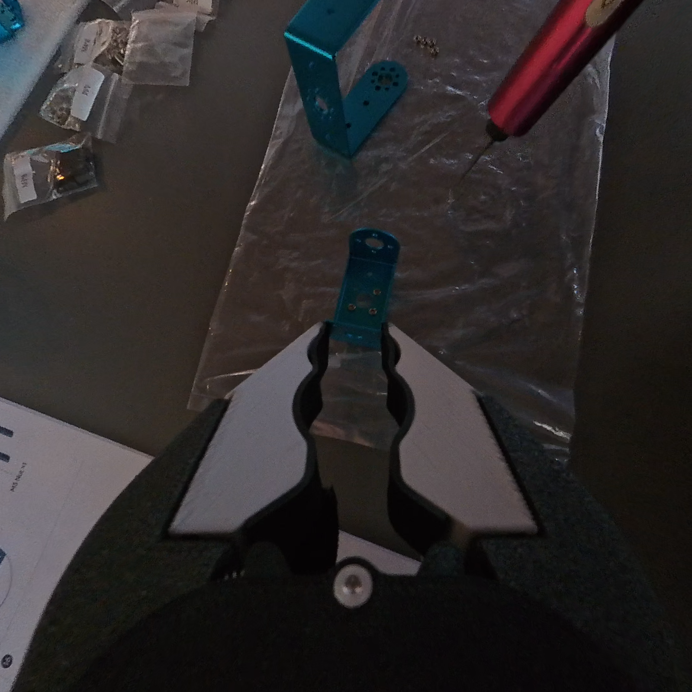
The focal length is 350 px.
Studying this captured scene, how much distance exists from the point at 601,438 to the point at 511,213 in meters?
0.114

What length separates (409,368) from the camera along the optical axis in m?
0.105

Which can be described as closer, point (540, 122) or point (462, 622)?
point (462, 622)

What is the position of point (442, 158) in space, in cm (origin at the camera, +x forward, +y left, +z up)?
(18.8, -5.2, 9.9)

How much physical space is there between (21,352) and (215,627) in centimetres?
21.9

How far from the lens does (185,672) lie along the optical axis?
42 mm

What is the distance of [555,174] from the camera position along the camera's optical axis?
0.176m

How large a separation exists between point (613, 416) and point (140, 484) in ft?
0.573

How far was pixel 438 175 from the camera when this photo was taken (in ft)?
0.610

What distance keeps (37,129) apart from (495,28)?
0.284 metres

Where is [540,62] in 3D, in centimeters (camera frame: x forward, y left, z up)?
(11.9, -6.6, 9.5)

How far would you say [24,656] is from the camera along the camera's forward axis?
0.157m

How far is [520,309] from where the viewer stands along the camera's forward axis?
6.40 inches

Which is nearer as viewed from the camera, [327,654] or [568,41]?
[327,654]

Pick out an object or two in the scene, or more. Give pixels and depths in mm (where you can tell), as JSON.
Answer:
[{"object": "clear plastic sheet", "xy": [458, 259]}, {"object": "screwdriver", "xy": [559, 35], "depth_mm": 112}, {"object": "small blue bracket", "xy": [367, 287], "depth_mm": 162}, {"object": "open manual", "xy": [10, 506], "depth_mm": 174}, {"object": "large blue U-shaped bracket", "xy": [317, 76], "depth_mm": 159}]

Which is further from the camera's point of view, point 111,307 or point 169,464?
point 111,307

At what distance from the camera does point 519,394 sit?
0.154 metres

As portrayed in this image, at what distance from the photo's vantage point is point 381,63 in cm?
20.5
